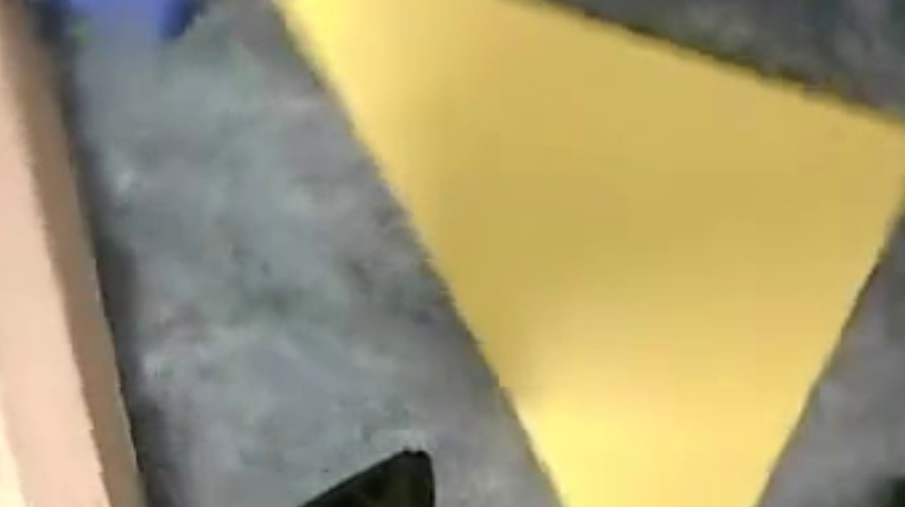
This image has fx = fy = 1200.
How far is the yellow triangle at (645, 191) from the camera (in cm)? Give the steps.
Actual size ≈ 4.2 cm
Endpoints: (455, 298), (818, 94)
Size in the image = √((818 − 455)² + (298 − 94)²) = 416 px
Depth = focal length × actual size / size in the image = 1200 × 4.2 / 416 = 12.1 cm
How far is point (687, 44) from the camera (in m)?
0.123
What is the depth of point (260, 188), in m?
0.131
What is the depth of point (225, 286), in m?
0.135
